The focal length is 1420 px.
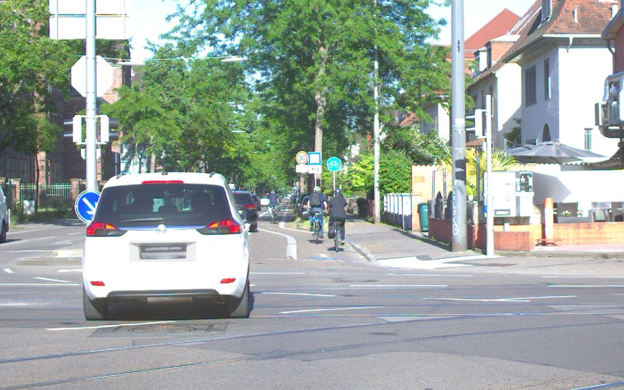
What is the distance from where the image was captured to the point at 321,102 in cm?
7835

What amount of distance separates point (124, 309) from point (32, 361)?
328 centimetres

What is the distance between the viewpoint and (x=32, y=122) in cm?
7186

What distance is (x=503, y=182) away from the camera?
31754 millimetres

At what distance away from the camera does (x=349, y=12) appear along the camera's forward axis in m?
61.6

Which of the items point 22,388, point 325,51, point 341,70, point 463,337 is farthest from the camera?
point 325,51

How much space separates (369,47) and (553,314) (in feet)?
166

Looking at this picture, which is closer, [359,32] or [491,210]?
[491,210]

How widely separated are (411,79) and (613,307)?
48482mm

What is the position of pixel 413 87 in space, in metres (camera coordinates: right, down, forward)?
(4.71, -4.94, 65.72)

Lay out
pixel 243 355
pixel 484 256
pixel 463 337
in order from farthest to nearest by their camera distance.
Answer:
pixel 484 256, pixel 463 337, pixel 243 355

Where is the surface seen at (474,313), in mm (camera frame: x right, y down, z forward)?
(1919, 1385, 16695)

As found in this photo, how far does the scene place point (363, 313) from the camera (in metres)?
17.0

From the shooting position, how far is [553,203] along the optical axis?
39536 mm

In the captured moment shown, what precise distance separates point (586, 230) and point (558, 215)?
3.27 feet

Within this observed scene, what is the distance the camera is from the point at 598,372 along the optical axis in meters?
11.5

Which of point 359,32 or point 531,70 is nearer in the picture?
point 359,32

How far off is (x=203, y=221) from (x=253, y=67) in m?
52.9

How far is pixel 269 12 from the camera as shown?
2556 inches

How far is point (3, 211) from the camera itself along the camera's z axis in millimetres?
43484

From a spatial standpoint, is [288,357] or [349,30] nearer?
[288,357]

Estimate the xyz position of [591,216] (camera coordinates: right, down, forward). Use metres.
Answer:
(6.55, 0.50, 33.18)

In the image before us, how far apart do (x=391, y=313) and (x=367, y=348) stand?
3.86 metres
